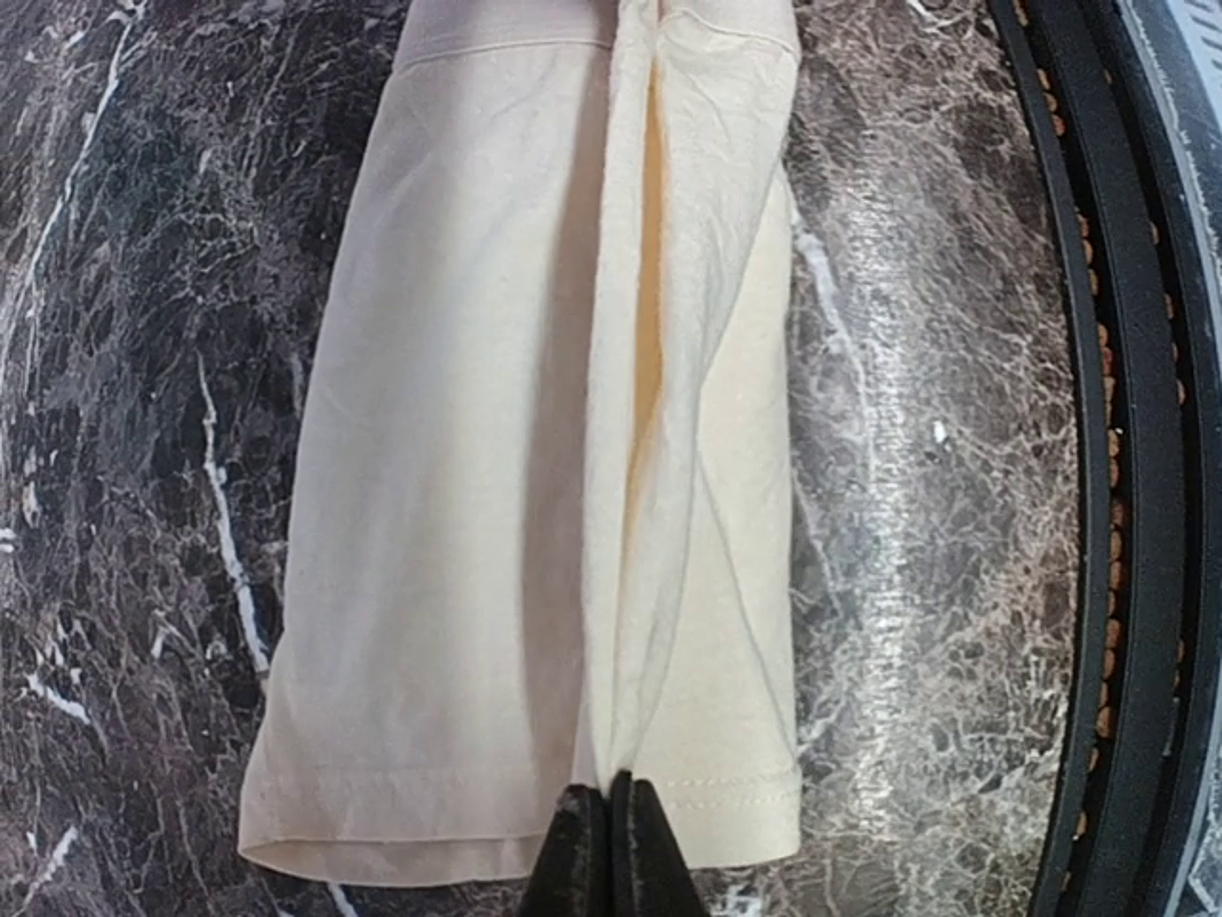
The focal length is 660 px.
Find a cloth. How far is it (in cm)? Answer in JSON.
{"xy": [537, 587], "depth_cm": 13.7}
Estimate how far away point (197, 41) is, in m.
0.183
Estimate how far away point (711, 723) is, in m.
0.125
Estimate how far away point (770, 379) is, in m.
0.143
